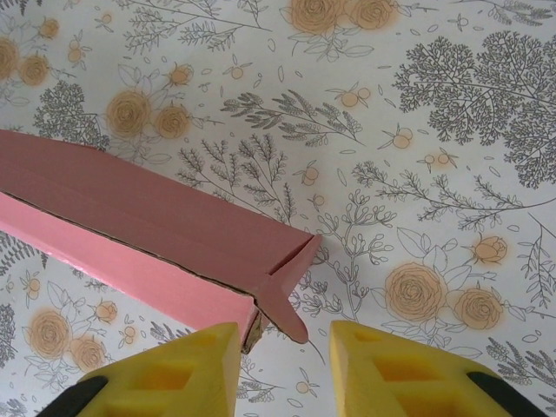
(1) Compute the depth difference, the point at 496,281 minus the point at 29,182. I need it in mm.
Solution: 89
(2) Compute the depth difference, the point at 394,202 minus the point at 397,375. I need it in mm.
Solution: 162
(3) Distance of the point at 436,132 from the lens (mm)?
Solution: 233
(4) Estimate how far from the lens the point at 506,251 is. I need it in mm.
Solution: 220
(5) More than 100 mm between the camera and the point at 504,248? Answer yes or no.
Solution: yes
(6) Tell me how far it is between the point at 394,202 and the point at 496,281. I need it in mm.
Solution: 82
